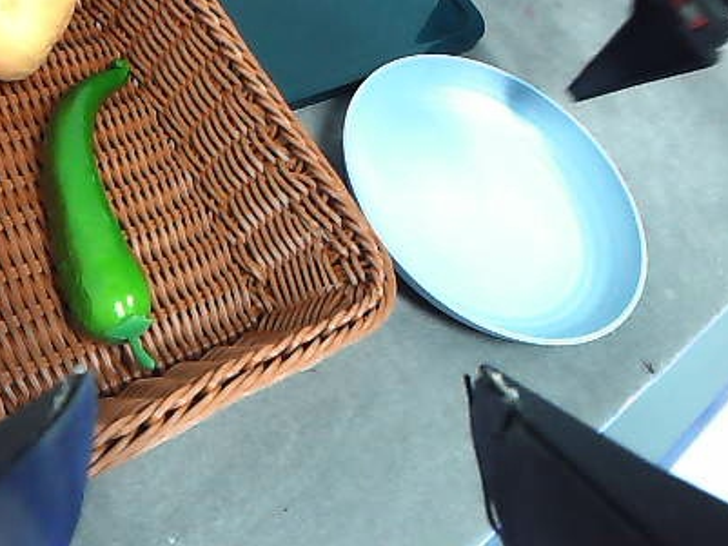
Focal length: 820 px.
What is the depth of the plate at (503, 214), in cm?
45.3
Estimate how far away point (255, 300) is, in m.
0.386
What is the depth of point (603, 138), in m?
0.571
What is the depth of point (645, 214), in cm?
54.4
